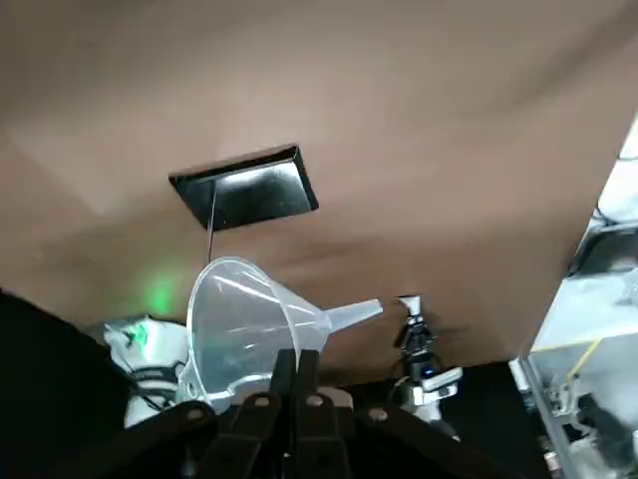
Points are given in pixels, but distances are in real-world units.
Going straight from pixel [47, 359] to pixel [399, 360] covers 99 centimeters.
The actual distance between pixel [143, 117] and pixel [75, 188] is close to 19 centimeters.
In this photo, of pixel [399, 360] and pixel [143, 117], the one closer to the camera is pixel [143, 117].
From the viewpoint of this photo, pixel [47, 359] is 85 centimeters away.
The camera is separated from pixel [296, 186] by 62 centimeters.
